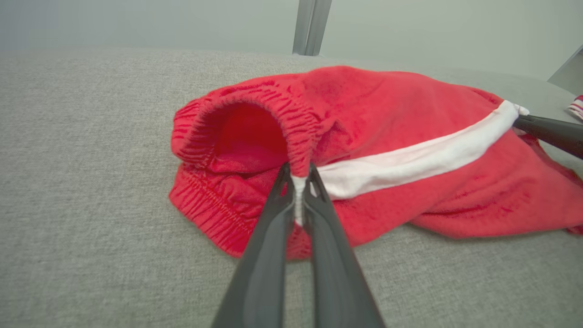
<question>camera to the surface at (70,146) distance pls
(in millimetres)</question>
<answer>141 mm.</answer>
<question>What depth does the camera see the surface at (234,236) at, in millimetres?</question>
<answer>110 mm.</answer>
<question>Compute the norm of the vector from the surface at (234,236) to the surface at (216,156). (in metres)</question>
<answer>0.042 m.</answer>
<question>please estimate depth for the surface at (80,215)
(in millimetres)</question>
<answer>113 mm.</answer>
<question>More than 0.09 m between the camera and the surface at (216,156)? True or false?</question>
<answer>True.</answer>
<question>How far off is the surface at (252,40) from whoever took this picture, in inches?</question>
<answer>21.2 in.</answer>
